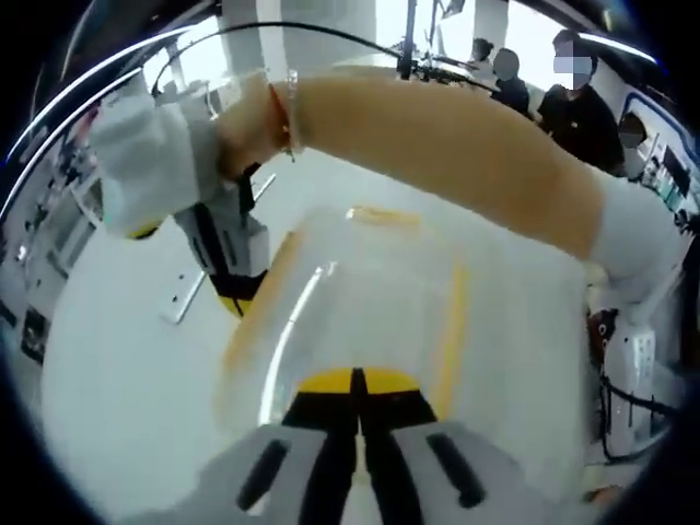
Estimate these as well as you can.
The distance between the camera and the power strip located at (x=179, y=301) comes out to 233 mm.
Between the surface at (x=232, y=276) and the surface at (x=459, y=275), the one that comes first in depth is the surface at (x=232, y=276).
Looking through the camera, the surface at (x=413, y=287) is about 241 mm away.
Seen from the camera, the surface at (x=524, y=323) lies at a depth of 207 mm.
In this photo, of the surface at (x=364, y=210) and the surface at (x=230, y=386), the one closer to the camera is the surface at (x=230, y=386).
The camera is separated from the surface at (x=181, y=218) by 132 mm.
